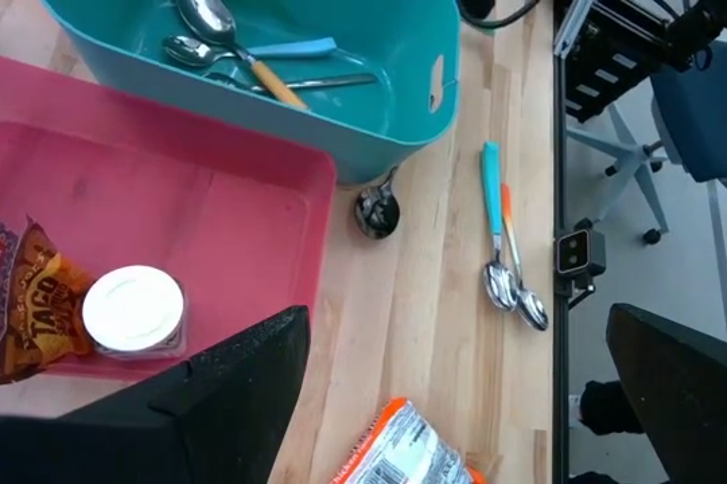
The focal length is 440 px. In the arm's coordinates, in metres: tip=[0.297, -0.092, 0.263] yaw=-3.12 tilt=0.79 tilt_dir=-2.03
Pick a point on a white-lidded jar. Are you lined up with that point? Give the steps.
White-lidded jar: pixel (135, 304)
Spot straight below the gripper: (288, 373)
Offset right in the image ~ -0.095 m
Offset up in the image ~ 0.026 m
Image right, in the arm's axes = (cos(yaw), sin(yaw)) = (cos(-3.12), sin(-3.12)) = (-1.000, -0.022)
Image up, in the arm's axes = (-sin(yaw), cos(yaw)) = (0.022, -1.000)
Move = offset right * image right + offset up * image up = -0.095 * (-1.000, -0.022) + 0.026 * (0.022, -1.000) = (0.096, -0.024) m
New position = tip + move = (0.297, -0.092) + (0.096, -0.024) = (0.393, -0.116) m
Length of the move = sqrt(0.096**2 + (-0.024)**2) = 0.099 m
Lined up (within 0.02 m)? 0.099 >= 0.02, so no
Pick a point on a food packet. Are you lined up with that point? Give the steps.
Food packet: pixel (400, 455)
Spot straight below the gripper: (288, 373)
Offset right in the image ~ 0.082 m
Offset up in the image ~ -0.060 m
Image right, in the arm's axes = (cos(yaw), sin(yaw)) = (cos(-3.12), sin(-3.12)) = (-1.000, -0.022)
Image up, in the arm's axes = (-sin(yaw), cos(yaw)) = (0.022, -1.000)
Move = offset right * image right + offset up * image up = 0.082 * (-1.000, -0.022) + (-0.060) * (0.022, -1.000) = (-0.083, 0.058) m
New position = tip + move = (0.297, -0.092) + (-0.083, 0.058) = (0.214, -0.034) m
Length of the move = sqrt((-0.083)**2 + 0.058**2) = 0.101 m
Lined up (within 0.02 m)? 0.101 >= 0.02, so no
